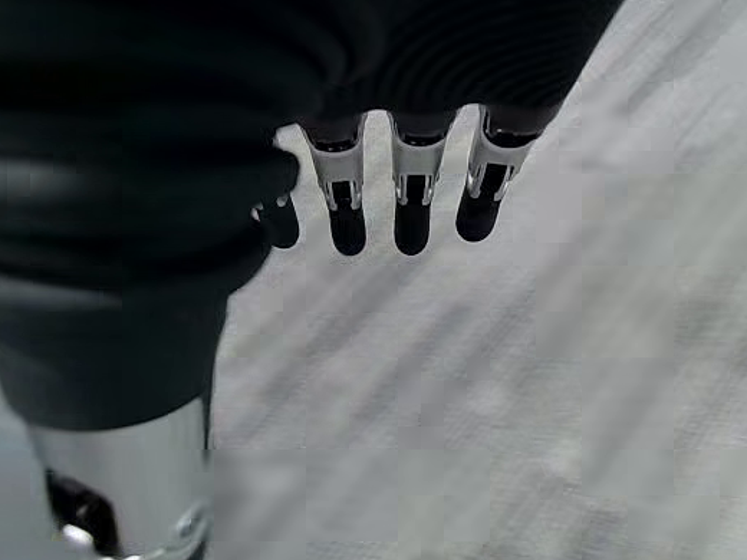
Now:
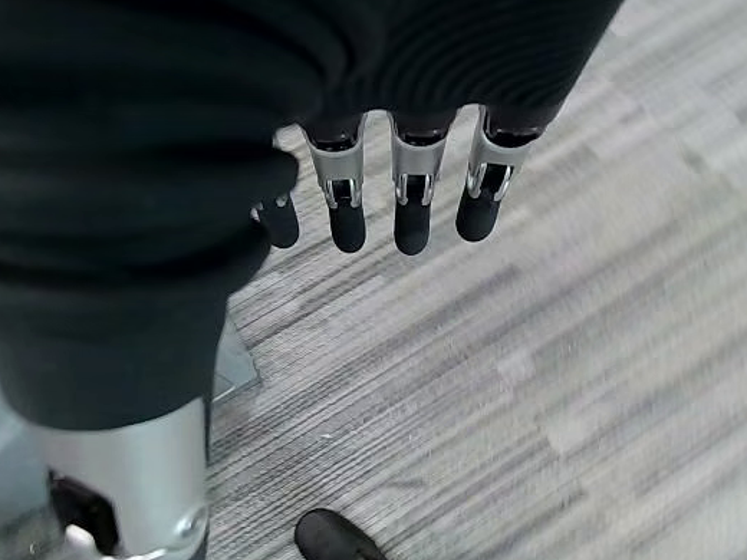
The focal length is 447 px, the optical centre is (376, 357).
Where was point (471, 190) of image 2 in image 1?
on the gripper
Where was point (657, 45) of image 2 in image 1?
hidden
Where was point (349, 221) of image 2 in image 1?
on the gripper
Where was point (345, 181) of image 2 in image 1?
on the gripper
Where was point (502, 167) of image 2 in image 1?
on the gripper
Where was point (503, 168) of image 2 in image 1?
on the gripper
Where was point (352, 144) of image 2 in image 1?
on the gripper
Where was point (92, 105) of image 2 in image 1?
on the gripper
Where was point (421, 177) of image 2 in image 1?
on the gripper
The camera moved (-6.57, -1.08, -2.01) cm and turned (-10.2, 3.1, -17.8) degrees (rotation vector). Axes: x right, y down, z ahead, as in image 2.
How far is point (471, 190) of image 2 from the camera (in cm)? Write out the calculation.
Match in image 1: it moves with the camera, so can't triangulate
Estimated depth: about 15.5 cm
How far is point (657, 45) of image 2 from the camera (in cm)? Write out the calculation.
Match in image 1: hidden, so can't triangulate
Estimated depth: about 72.6 cm
